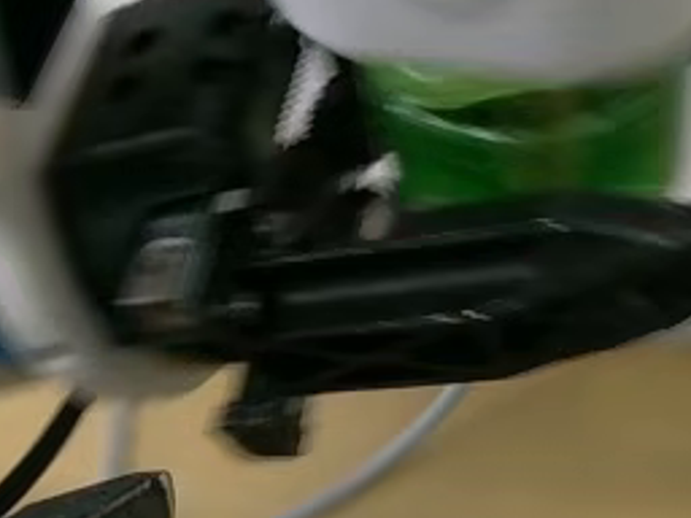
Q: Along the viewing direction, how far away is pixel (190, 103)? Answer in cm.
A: 16.4 cm
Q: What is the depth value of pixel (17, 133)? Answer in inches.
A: 6.2 in
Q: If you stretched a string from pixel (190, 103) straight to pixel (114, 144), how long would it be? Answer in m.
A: 0.013 m
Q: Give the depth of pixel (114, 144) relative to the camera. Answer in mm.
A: 161 mm
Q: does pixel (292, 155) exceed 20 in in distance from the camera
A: no
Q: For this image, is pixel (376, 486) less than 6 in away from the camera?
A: no
